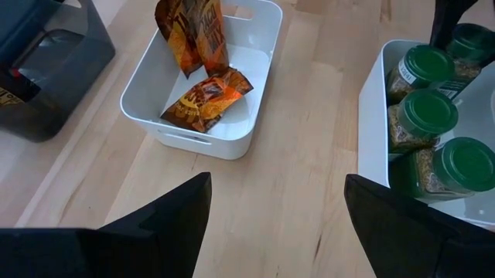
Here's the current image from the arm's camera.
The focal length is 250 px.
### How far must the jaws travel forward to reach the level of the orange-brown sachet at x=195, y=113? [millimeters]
203mm

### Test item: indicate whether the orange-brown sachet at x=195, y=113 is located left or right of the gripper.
left

